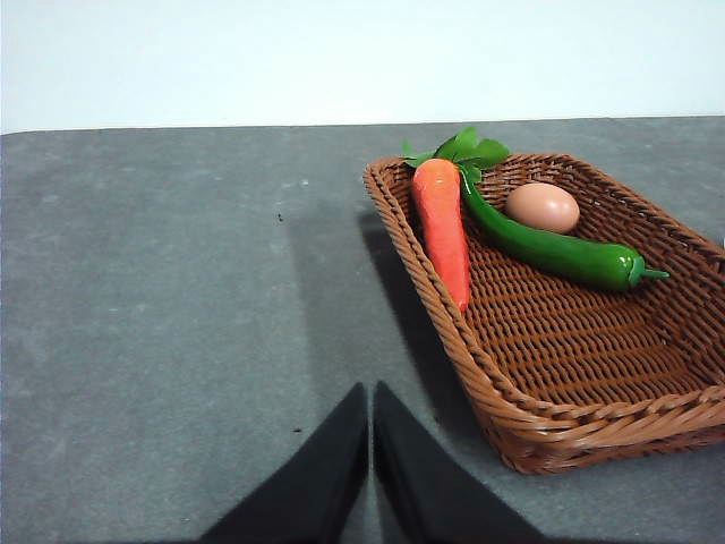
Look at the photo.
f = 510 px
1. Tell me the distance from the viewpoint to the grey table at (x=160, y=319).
13.5 inches.
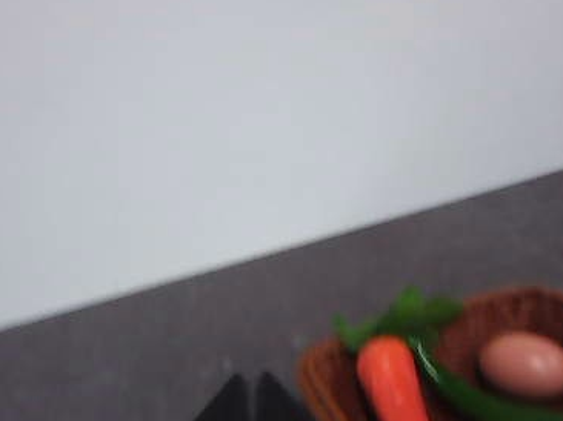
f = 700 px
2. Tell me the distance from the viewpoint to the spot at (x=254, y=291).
28.3 inches.
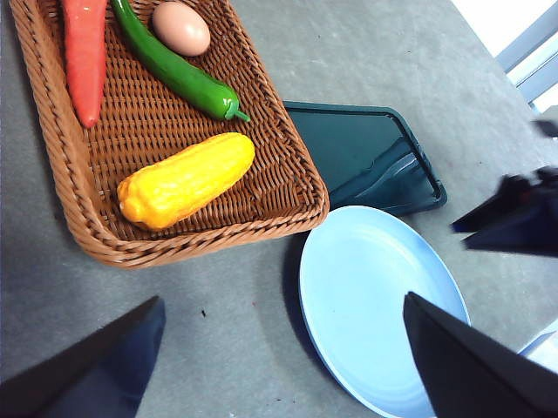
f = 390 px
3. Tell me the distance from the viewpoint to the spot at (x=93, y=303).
10.5 inches.
